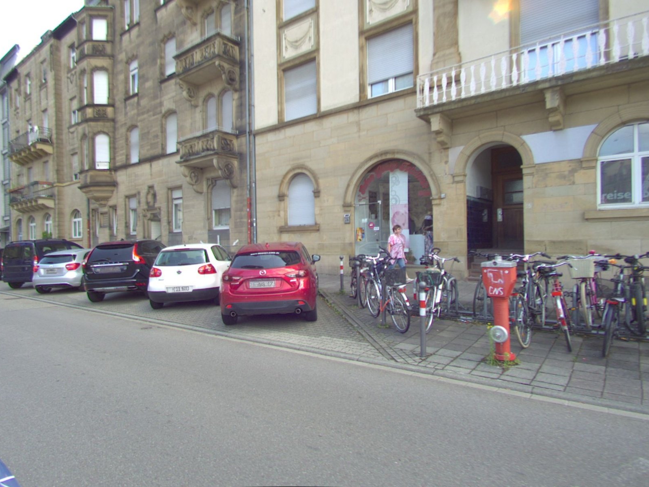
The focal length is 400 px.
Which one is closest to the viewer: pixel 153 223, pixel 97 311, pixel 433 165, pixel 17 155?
pixel 97 311

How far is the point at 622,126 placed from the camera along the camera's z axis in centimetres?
933

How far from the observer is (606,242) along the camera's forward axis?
30.5ft

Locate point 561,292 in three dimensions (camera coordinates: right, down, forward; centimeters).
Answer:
(296, 60, 532)

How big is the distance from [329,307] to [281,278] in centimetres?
226

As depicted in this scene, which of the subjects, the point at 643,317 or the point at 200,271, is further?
the point at 200,271

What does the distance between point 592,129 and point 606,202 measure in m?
1.59

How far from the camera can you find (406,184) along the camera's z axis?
12422 mm

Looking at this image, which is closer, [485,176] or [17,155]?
[485,176]

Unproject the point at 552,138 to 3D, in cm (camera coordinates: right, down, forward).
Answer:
(527, -238, 984)

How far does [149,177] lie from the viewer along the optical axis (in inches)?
793

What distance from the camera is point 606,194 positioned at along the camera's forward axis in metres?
9.52

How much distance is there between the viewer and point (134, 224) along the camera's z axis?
22.1 metres

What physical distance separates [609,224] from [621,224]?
21 centimetres

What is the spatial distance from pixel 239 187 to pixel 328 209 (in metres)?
4.52

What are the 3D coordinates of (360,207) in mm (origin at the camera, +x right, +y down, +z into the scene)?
(1203, -1185, 13778)

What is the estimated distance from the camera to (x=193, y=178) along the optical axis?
17.2 metres

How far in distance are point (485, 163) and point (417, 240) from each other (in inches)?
120

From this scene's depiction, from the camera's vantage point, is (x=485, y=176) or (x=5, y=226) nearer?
(x=485, y=176)

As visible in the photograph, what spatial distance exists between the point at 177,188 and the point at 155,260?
1065 cm

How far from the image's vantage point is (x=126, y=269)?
10.5 meters

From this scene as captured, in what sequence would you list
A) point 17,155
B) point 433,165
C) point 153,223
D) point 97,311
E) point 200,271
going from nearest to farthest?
1. point 200,271
2. point 97,311
3. point 433,165
4. point 153,223
5. point 17,155

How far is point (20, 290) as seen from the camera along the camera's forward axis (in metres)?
14.9
